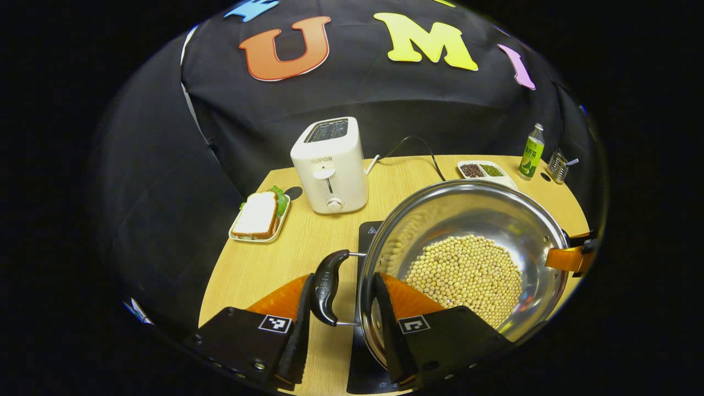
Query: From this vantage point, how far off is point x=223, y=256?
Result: 11.2 in
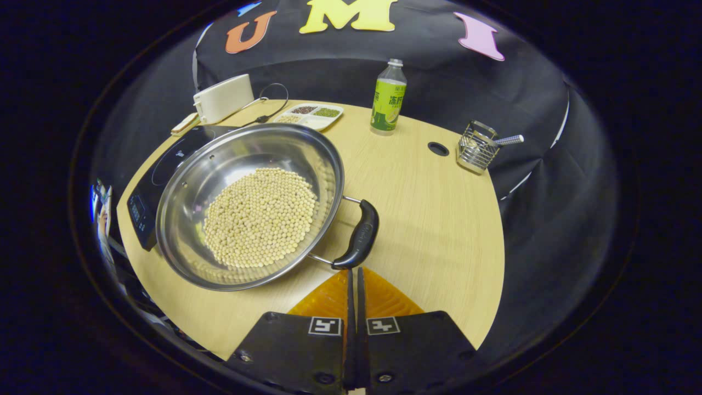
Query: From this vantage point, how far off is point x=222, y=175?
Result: 9.8 in
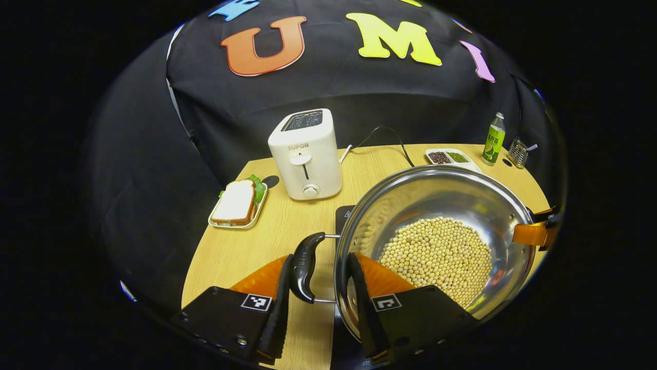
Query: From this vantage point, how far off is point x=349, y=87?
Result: 16.8 in
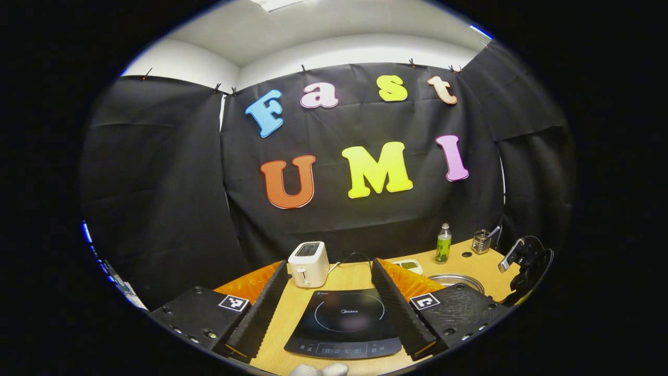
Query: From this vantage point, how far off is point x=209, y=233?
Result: 27.1 in
